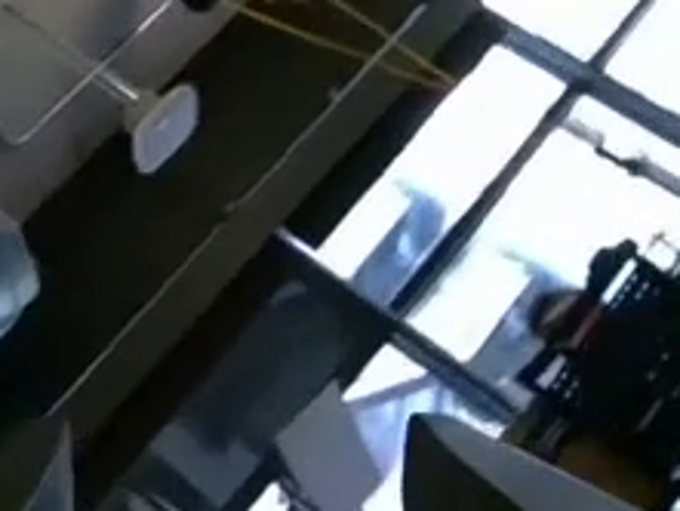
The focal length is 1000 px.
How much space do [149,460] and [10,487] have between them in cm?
369.1

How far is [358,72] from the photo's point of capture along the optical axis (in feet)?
13.903

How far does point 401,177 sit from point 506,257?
0.539 metres

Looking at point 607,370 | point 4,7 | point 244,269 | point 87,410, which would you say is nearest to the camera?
point 607,370

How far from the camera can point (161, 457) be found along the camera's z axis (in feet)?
11.910

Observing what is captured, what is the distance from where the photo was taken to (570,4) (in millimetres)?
4923

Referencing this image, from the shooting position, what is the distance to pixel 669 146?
4.675 metres

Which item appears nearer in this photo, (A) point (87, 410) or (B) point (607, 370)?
(B) point (607, 370)

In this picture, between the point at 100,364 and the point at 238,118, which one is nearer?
the point at 100,364

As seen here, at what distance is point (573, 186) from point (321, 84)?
1162 millimetres

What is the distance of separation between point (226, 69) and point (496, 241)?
1.326 metres

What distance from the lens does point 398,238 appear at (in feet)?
13.788

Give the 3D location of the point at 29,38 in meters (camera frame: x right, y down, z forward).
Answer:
(-1.038, -0.729, 3.214)

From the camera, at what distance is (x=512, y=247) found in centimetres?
428.4

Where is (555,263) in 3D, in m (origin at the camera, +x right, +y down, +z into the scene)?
(0.852, 0.034, 4.296)

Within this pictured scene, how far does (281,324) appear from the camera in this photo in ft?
12.819

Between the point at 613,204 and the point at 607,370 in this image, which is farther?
the point at 613,204

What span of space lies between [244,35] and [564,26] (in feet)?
5.109

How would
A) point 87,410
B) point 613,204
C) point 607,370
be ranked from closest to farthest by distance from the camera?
point 607,370, point 87,410, point 613,204

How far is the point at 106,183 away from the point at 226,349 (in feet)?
2.654

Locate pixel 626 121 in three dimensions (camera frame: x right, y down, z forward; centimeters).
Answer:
(122.7, -58.9, 470.0)

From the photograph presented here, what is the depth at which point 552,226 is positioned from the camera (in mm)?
4360

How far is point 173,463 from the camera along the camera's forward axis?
362.1cm
